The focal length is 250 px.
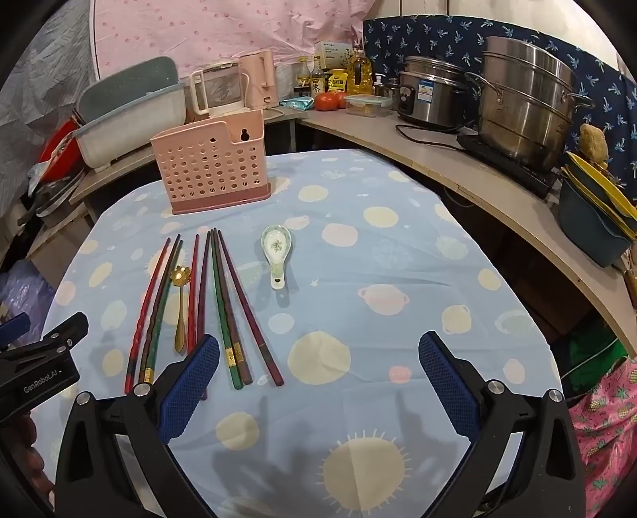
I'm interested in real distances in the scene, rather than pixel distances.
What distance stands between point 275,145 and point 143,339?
0.79 m

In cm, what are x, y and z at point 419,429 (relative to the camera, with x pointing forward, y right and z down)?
(15.1, 7.7, 12.5)

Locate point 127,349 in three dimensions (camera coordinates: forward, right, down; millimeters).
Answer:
(195, -208, 88)

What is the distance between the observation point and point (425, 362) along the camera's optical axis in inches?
3.97

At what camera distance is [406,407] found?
0.546ft

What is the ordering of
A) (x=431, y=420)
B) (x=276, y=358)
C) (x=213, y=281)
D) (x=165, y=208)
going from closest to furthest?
(x=431, y=420), (x=276, y=358), (x=213, y=281), (x=165, y=208)

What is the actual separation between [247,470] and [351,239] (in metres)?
0.28

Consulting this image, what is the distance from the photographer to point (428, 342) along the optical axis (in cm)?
9.8

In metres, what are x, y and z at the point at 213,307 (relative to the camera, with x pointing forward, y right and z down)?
(0.240, -0.113, 0.041)

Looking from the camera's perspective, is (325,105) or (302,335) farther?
(325,105)

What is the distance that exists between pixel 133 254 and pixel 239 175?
21.1 centimetres

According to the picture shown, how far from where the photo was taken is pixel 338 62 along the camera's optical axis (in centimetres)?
93.1

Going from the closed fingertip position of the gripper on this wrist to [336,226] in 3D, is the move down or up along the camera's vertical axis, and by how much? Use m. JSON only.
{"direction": "up", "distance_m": 0.093}

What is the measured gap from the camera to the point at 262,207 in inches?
14.71

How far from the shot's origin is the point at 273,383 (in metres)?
0.18

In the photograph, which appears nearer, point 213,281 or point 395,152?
point 213,281

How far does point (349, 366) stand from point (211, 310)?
0.15m

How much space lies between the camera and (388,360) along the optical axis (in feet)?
0.65

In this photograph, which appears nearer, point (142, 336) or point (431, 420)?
point (431, 420)

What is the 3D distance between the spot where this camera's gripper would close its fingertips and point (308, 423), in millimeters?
87

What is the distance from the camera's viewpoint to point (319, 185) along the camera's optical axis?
16.52 inches

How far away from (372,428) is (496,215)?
38.0 centimetres

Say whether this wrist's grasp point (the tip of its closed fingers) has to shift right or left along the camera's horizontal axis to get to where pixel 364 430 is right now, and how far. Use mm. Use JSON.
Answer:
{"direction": "right", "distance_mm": 32}

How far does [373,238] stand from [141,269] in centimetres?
32.4

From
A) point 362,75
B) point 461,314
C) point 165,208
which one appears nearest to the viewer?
point 461,314

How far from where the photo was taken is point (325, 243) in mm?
307

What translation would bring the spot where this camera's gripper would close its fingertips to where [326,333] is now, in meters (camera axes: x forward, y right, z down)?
(0.090, 0.004, 0.022)
